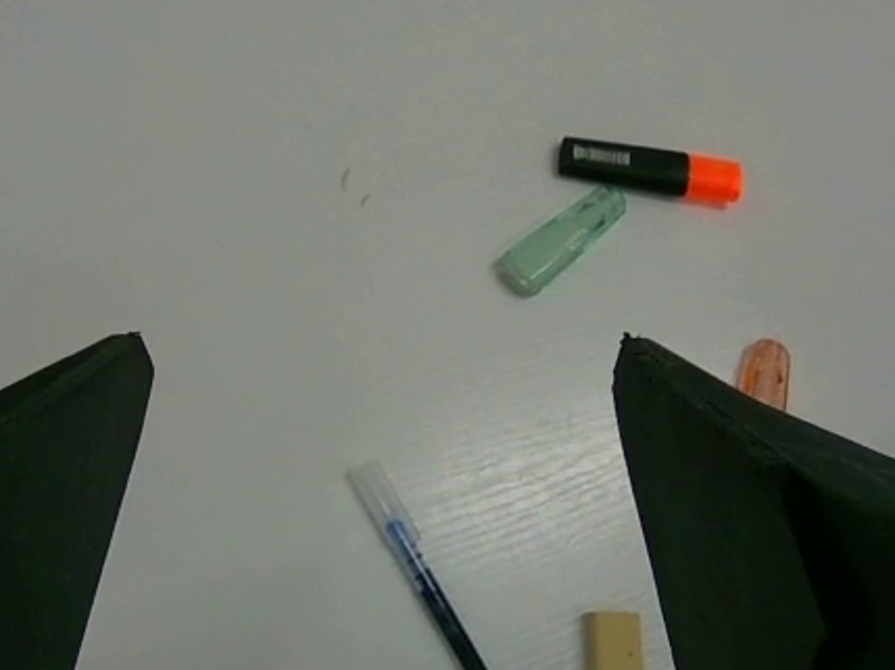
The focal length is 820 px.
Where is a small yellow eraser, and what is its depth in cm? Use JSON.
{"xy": [614, 635], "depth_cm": 37.1}
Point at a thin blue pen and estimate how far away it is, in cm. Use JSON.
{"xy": [368, 479], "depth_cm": 39.3}
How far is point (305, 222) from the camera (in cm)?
44.1
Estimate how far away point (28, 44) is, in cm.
46.3
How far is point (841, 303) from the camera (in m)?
0.464
